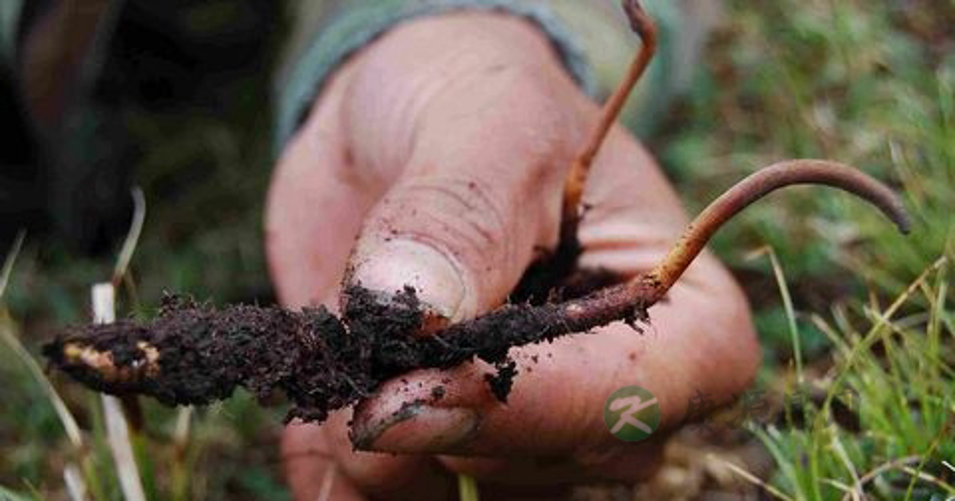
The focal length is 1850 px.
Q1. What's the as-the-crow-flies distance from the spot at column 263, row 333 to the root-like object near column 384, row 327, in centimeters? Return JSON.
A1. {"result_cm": 1.6}

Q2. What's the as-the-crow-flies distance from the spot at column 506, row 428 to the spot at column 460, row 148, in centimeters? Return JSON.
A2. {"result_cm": 5.0}

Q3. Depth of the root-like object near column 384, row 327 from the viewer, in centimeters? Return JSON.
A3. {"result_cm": 23.9}

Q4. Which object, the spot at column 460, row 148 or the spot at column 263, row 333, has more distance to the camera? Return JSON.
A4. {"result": "spot at column 460, row 148"}

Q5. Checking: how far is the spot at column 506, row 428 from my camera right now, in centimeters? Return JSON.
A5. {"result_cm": 26.2}

